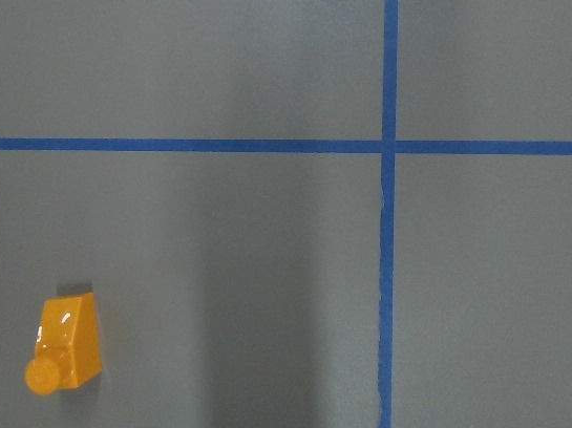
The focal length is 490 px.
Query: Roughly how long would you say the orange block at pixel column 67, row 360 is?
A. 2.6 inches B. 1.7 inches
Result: A
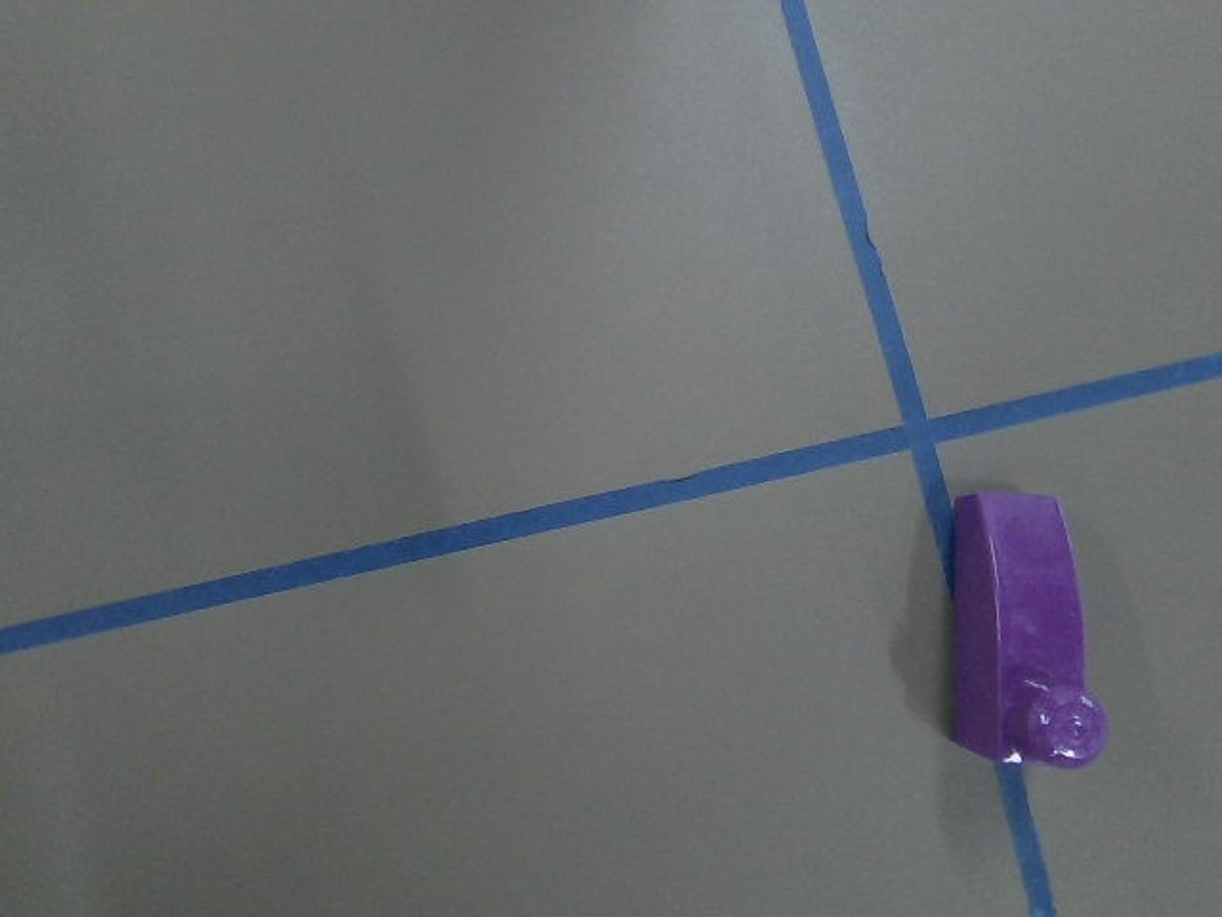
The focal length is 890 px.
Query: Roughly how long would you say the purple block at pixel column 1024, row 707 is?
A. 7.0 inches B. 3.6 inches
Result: B
